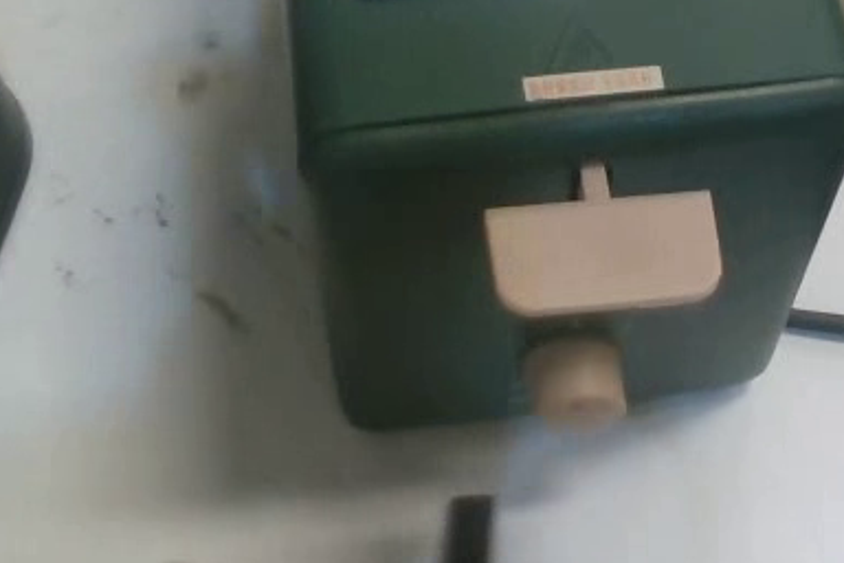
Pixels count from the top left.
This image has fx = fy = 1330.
Is a rightward sweep from the image centre the one that risks meeting the knob?
Yes.
From the viewpoint of someone looking back toward the camera, is the knob on their right or left?
Left.
